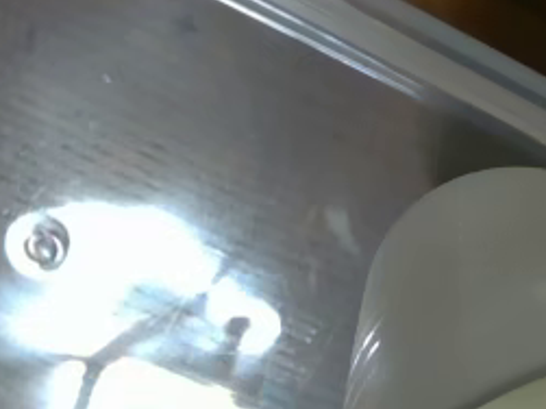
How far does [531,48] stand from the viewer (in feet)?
0.55

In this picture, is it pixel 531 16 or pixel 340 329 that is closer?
pixel 531 16

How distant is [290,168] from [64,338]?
81mm

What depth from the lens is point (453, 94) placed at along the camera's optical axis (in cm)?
17.3

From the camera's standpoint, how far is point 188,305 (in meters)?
0.20

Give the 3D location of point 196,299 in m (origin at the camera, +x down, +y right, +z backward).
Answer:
(0.026, -0.020, -0.194)

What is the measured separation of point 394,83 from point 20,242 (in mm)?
107

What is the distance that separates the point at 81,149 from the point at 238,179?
0.04m

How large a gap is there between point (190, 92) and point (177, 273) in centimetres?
4.9

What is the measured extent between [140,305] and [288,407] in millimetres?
51

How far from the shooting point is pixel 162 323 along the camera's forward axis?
197 millimetres

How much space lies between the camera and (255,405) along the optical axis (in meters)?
0.20

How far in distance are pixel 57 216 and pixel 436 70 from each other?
10.5 cm

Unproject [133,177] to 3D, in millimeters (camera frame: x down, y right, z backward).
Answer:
(-7, -35, -186)

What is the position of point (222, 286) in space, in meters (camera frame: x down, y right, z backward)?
(0.022, -0.013, -0.193)

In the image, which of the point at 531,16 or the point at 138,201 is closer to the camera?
the point at 531,16

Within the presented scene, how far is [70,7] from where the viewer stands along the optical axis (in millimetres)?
176

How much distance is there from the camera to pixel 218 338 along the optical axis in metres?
0.20

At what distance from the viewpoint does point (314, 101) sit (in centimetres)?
17.7

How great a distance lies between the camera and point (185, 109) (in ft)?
0.59
